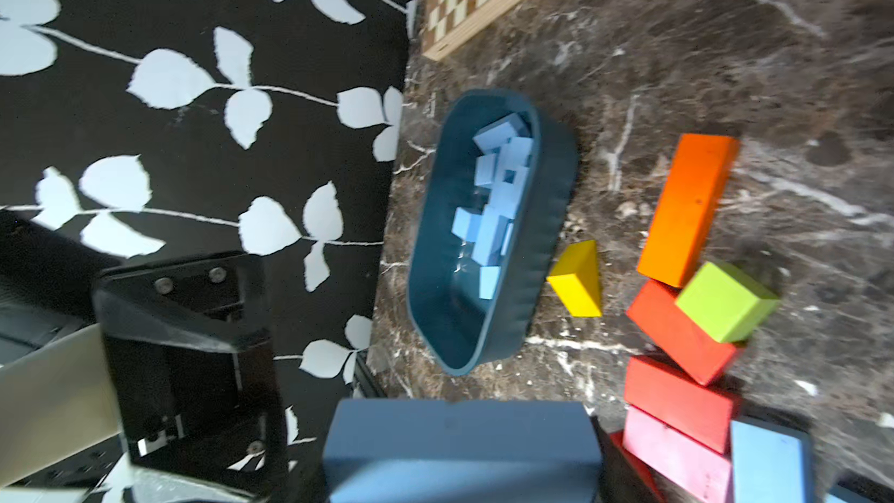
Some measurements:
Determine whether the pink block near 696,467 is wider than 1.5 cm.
yes
